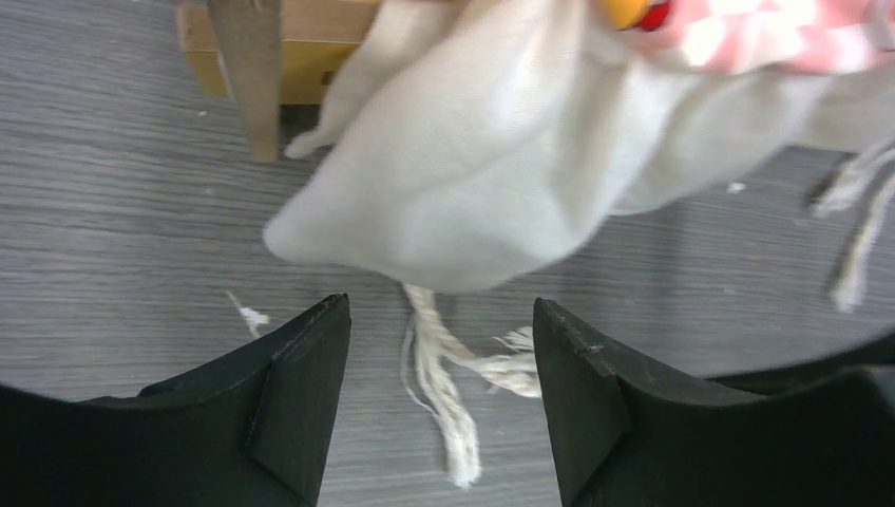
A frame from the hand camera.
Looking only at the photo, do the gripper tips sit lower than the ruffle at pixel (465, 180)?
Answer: Yes.
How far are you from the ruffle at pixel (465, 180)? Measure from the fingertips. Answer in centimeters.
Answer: The gap is 5.8 centimeters.
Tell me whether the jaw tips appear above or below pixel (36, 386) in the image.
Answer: The jaw tips appear above pixel (36, 386) in the image.
